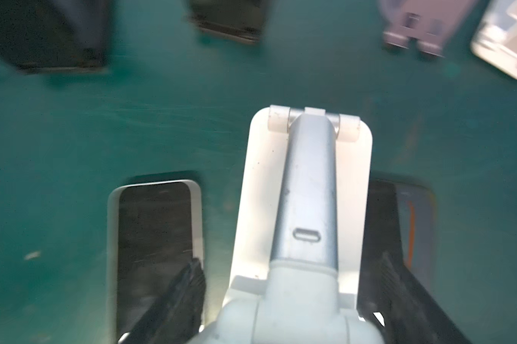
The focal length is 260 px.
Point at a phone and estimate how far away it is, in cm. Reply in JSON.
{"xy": [156, 211], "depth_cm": 22.8}
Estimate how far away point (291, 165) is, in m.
0.09
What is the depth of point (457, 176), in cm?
24.9
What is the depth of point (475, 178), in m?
0.25
